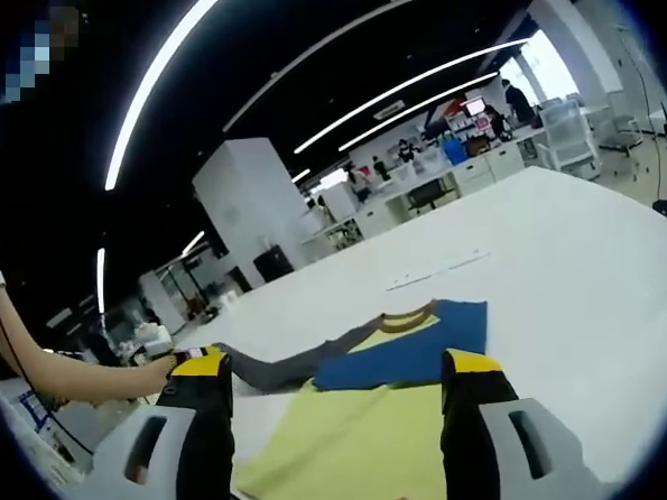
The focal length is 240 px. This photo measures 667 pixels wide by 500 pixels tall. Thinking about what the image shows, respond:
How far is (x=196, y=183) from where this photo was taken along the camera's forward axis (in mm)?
3241

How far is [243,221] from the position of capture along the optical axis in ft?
10.377

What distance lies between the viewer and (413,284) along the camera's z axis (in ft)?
1.860

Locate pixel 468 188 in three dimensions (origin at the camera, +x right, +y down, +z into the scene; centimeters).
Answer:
(133.8, -61.3, 204.1)

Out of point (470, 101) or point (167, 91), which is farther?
point (470, 101)

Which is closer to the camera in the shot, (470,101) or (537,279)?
(537,279)

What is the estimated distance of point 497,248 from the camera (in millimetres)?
470

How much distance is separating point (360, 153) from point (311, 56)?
429.0 cm

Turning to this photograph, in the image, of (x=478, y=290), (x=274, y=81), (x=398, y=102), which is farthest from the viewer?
(x=398, y=102)

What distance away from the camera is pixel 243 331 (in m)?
0.922

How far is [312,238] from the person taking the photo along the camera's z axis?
287.7cm

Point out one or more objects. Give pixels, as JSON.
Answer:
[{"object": "desk", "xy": [565, 276]}]

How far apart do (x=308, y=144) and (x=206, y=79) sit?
3425 millimetres

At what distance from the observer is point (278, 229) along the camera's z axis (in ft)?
10.193

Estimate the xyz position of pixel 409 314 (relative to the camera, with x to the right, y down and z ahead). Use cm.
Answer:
(15.5, 13.1, 45.5)

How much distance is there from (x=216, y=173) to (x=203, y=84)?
140.8 centimetres

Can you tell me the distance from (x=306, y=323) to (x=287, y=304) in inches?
11.32

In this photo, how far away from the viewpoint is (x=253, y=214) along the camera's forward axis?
10.073 ft
